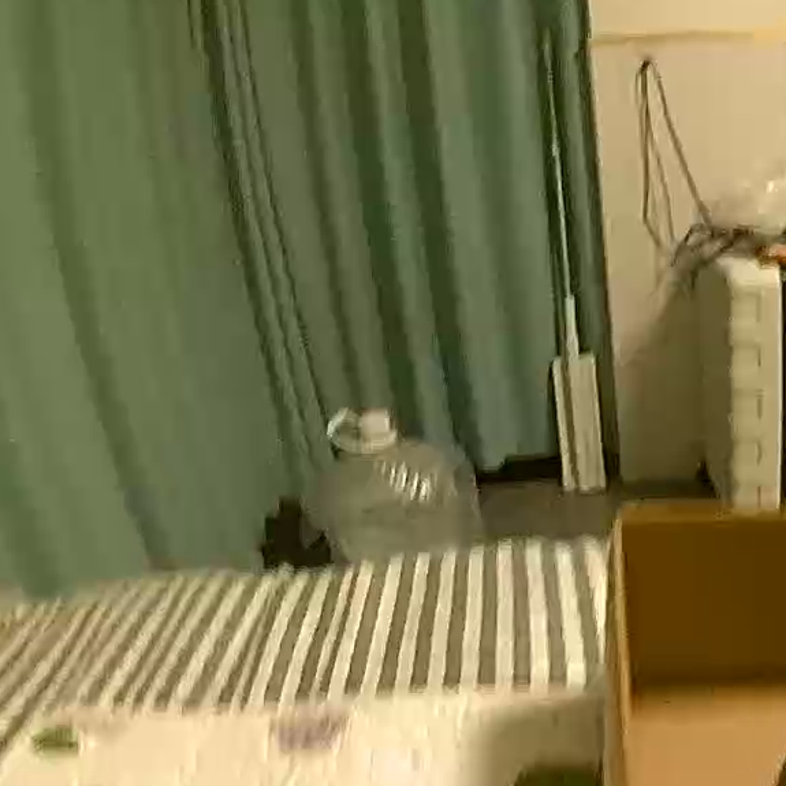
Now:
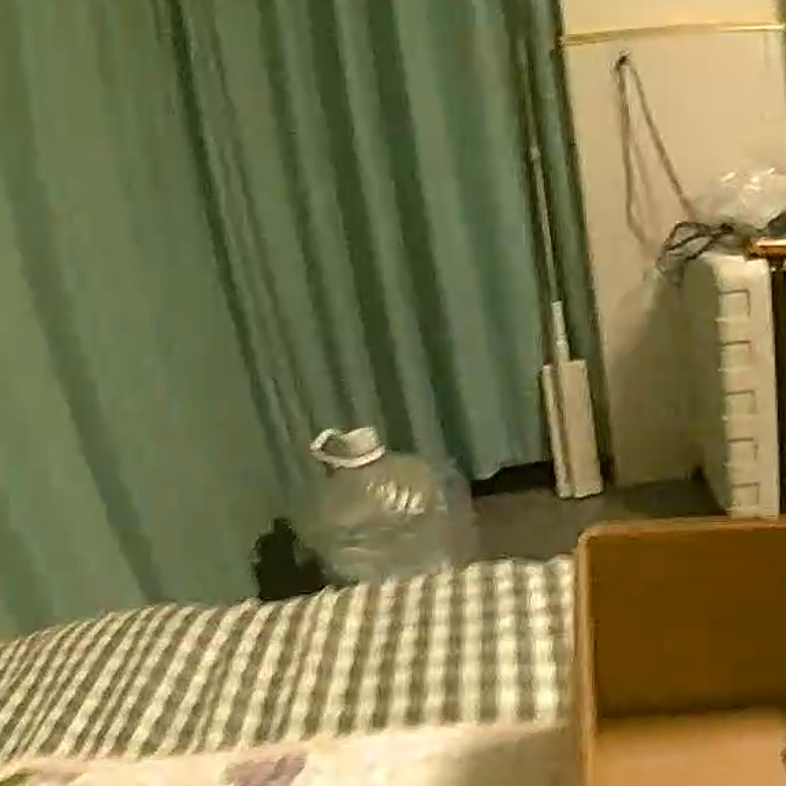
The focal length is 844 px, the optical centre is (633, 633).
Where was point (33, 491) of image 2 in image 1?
[51, 462]
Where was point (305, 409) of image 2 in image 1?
[317, 393]
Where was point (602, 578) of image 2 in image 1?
[634, 558]
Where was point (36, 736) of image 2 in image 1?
[76, 690]
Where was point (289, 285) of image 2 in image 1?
[306, 270]
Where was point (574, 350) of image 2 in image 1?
[585, 346]
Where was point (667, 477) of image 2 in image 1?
[671, 475]
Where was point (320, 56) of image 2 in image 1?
[348, 46]
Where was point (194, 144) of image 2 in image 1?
[219, 126]
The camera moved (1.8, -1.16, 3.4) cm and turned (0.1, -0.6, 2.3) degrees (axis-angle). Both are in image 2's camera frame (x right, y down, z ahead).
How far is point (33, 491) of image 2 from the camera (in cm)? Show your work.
In image 1: (51, 462)
Lens distortion: too large to triangulate
Depth ~ 112.2 cm
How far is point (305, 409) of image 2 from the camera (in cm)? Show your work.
In image 1: (317, 393)
Lens distortion: too large to triangulate
Depth ~ 210.8 cm
